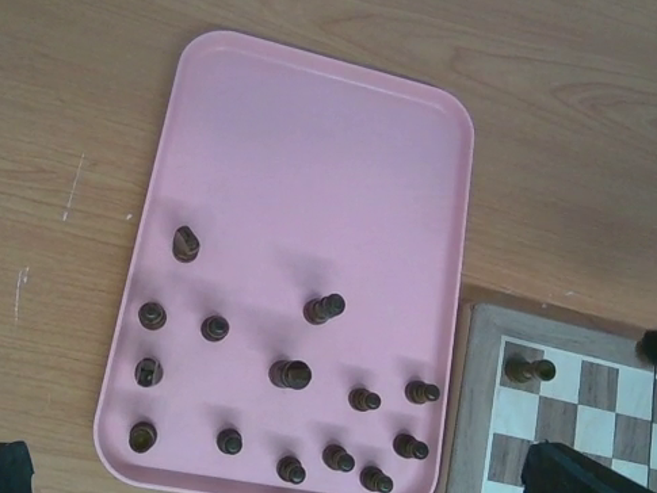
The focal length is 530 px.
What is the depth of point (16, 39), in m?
0.354
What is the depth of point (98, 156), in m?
0.351
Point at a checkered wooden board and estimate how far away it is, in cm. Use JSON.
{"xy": [629, 417], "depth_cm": 36.2}
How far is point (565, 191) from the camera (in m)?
0.414
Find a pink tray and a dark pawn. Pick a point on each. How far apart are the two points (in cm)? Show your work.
Pink tray: at (316, 172), depth ≈ 37.5 cm
Dark pawn: at (289, 467), depth ≈ 32.3 cm
Difference across the image ≈ 19.2 cm
Depth difference = 37.5 − 32.3 = 5.2 cm
Total distance = √(difference across the image² + depth difference²) = √(19.2² + 5.2²) = 19.9 cm
